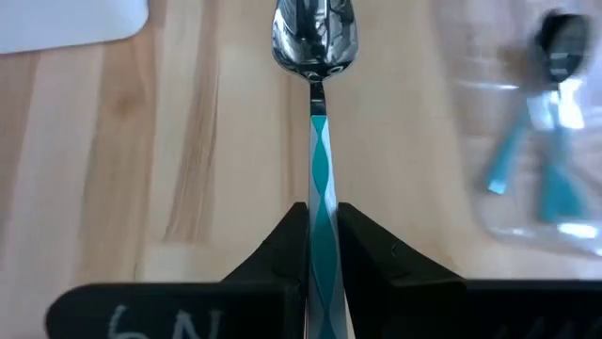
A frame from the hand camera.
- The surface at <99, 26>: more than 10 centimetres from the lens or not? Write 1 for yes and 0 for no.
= 1
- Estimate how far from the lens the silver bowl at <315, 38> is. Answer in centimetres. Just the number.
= 12.8
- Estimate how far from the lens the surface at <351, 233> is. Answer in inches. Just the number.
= 3.4
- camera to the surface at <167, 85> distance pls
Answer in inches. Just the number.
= 9.0
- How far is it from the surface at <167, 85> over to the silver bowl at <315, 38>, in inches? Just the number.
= 5.8
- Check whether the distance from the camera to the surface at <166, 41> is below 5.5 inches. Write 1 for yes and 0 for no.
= 0
